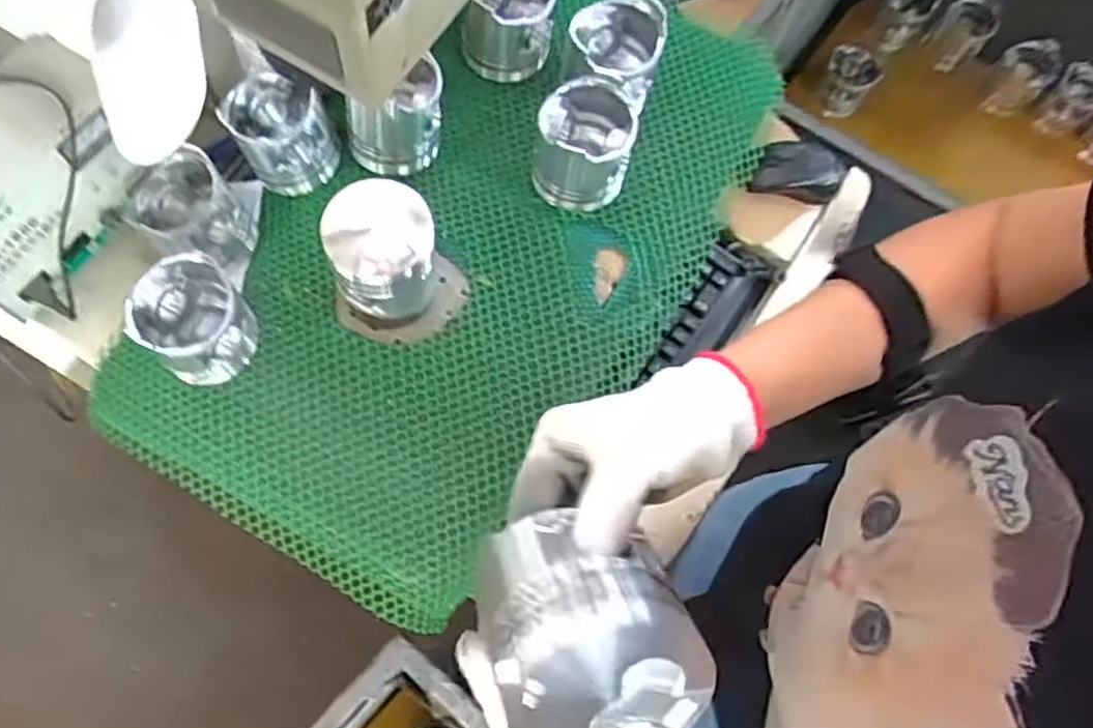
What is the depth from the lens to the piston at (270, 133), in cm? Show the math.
Edge pixels: (247, 72), (321, 187)
True size across the line of sight ≈ 13.3 cm
Apparent size = sqrt((321 - 247)^2 + (187 - 72)^2) = 137 px
Focal length ≈ 720 px
Distance = focal length * true size / apparent size = 720 * 13.3 / 137 = 69.9 cm
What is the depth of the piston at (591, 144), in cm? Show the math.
Edge pixels: (585, 76), (585, 212)
True size across the line of sight ≈ 13.1 cm
Apparent size = 212 - 76 = 136 px
Distance = focal length * true size / apparent size = 720 * 13.1 / 136 = 69.4 cm
